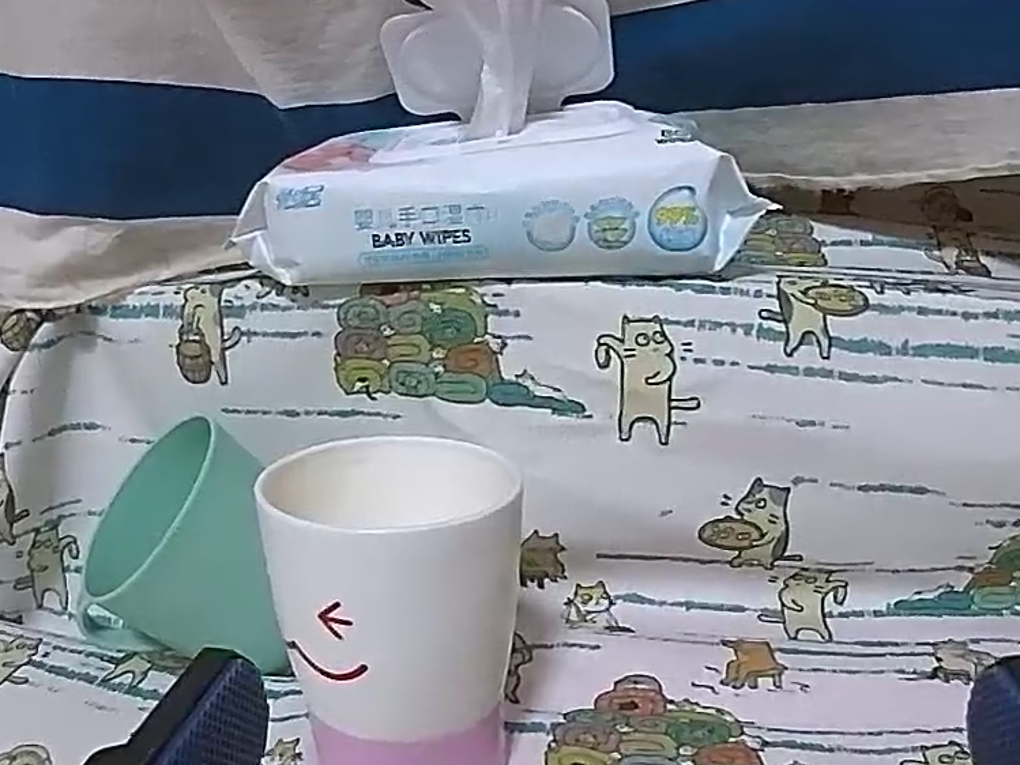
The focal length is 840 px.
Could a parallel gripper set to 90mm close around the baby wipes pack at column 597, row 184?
yes

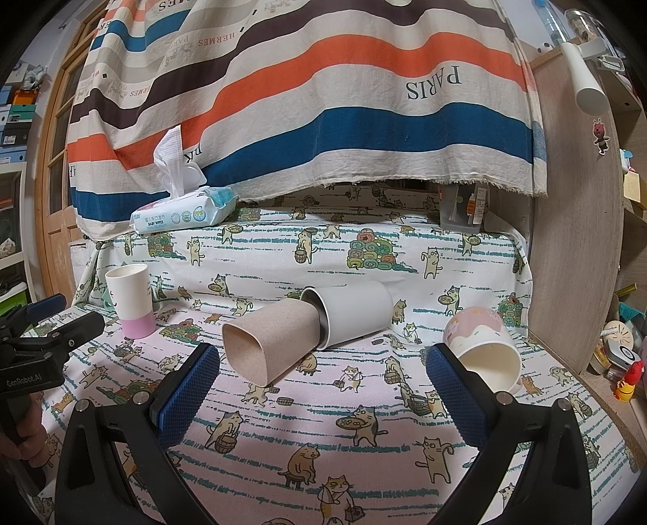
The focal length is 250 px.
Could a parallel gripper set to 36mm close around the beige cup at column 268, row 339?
no

